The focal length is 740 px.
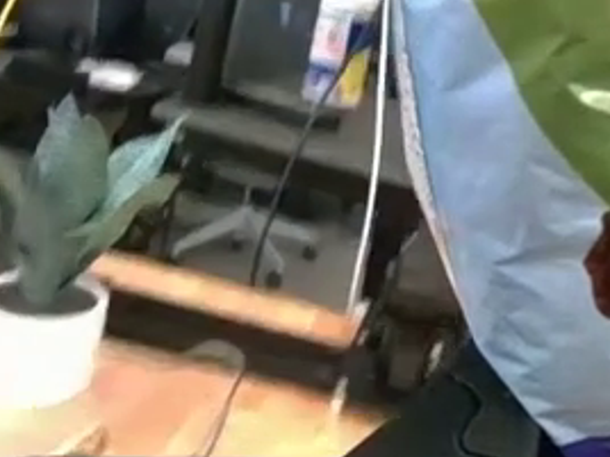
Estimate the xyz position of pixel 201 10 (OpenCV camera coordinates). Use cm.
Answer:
(-14.3, -31.5, 110.3)

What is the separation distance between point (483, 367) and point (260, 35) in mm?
1261

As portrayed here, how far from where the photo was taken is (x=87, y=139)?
0.610 metres

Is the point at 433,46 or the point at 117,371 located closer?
the point at 433,46

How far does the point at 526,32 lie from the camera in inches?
2.40

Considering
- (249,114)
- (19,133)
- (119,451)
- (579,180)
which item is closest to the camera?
(579,180)

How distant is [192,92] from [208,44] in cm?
7.6

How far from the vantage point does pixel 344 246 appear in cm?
105.3

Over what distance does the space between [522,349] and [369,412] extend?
2.164ft

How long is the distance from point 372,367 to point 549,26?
0.712 meters

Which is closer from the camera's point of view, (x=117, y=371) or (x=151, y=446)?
(x=151, y=446)

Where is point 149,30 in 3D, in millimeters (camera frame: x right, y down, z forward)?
(-530, -699, 2741)

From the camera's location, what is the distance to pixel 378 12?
4.312 ft

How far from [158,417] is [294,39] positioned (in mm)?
851

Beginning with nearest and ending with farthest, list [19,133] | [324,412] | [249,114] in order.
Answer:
[324,412], [249,114], [19,133]

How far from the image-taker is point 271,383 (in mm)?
738

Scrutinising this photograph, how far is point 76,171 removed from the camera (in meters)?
0.622

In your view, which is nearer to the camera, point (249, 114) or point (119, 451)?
point (119, 451)

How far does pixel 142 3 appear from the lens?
266.1 centimetres

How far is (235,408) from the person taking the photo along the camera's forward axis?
2.265ft

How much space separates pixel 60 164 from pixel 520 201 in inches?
23.45

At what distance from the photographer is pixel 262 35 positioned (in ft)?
4.221

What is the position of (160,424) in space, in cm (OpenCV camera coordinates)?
(-11.2, 15.9, 65.5)
